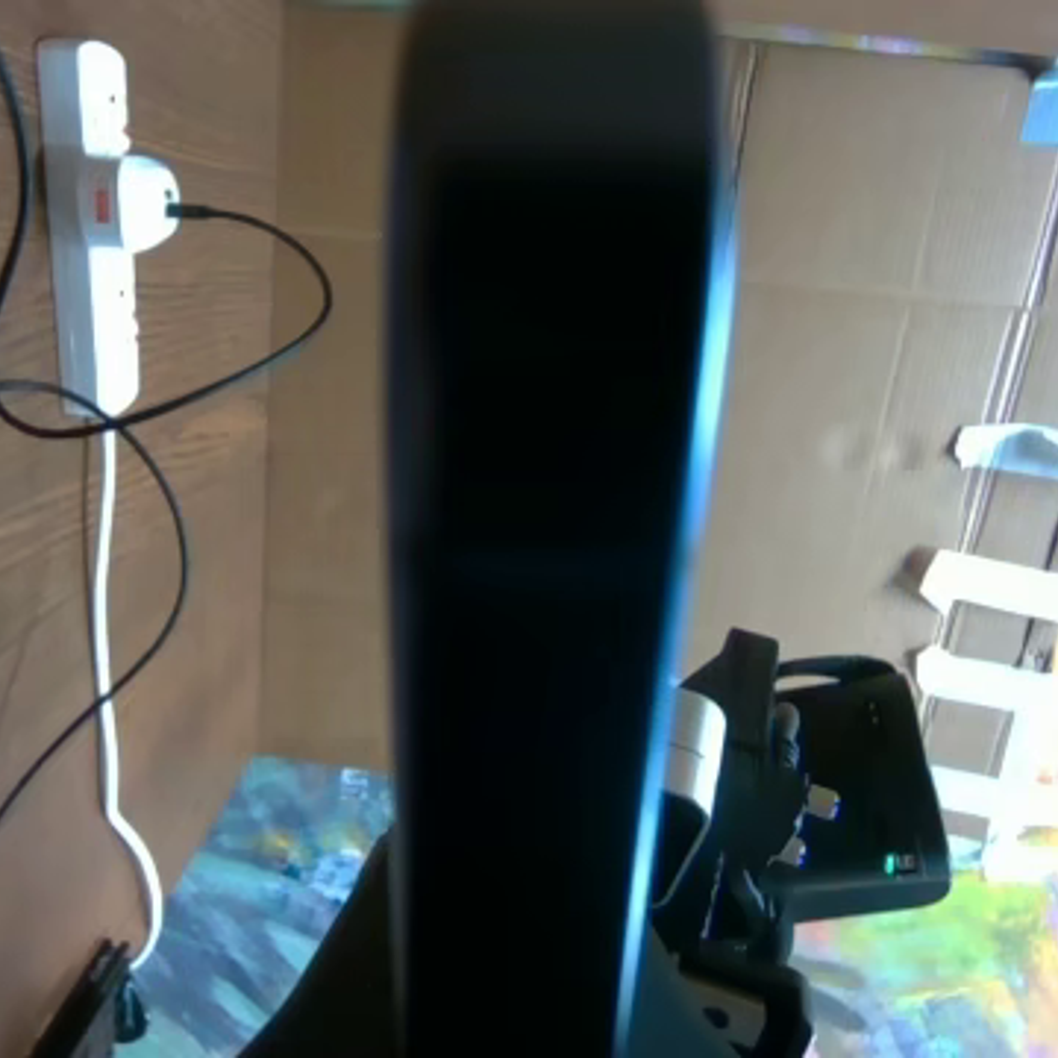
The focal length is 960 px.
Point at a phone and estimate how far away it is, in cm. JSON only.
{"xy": [553, 442], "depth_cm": 4.4}
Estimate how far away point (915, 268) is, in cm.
92.3
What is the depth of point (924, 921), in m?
1.138
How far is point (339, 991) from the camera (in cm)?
6.2
